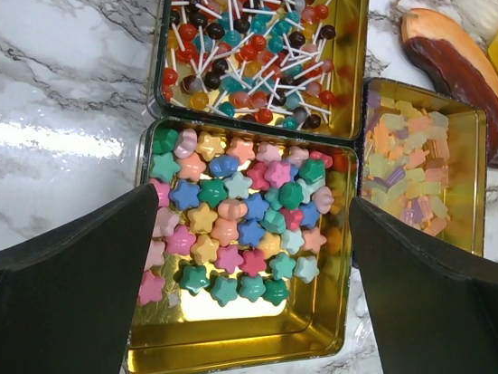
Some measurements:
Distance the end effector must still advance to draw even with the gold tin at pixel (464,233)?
Still 10 centimeters.
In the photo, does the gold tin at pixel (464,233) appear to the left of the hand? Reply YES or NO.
NO
